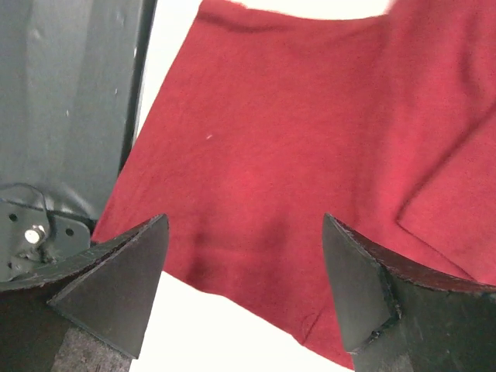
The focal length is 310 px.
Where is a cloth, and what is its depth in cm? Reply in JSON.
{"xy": [287, 120], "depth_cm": 19.3}
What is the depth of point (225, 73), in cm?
18.5
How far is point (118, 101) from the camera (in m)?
0.19
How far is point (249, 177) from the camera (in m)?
0.20
